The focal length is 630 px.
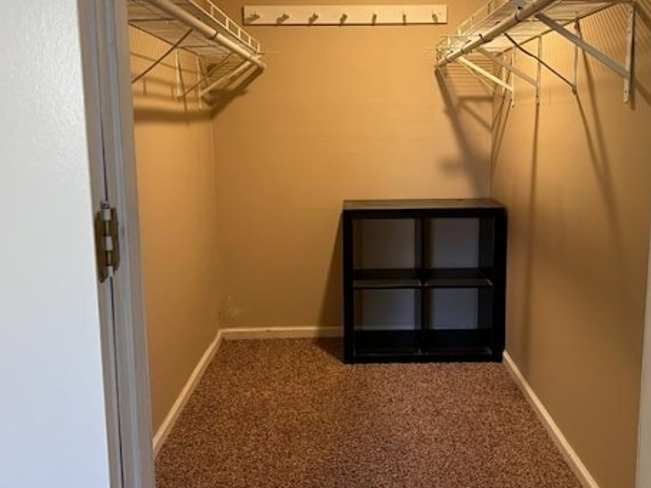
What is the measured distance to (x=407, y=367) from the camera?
329cm

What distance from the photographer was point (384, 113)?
11.5ft

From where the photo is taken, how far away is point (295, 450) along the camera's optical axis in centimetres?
249

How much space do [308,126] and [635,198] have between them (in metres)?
2.16

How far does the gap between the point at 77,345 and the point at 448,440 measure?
198 cm

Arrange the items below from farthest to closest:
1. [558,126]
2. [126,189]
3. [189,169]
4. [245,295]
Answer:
[245,295]
[189,169]
[558,126]
[126,189]

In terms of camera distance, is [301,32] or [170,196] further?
[301,32]

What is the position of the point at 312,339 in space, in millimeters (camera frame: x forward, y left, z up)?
(3750, 72, -562)

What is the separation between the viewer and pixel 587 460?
6.98ft

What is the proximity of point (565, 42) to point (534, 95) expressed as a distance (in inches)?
15.1

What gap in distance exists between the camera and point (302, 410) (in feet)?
9.32

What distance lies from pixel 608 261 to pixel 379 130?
1852mm

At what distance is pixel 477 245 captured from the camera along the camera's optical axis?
3.56m

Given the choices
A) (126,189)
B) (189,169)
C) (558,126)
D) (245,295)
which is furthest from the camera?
(245,295)

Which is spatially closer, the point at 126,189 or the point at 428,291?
the point at 126,189

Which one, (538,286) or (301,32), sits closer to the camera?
(538,286)

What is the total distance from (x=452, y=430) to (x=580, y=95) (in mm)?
1419

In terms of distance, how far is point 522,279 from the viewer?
9.64ft

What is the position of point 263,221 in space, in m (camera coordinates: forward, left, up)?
(3.67, 0.35, 0.13)

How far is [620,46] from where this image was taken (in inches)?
70.7

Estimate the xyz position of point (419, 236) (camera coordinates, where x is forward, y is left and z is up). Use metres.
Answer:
(3.56, -0.54, 0.04)

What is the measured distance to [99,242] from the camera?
827mm

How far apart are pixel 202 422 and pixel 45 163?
7.05 ft
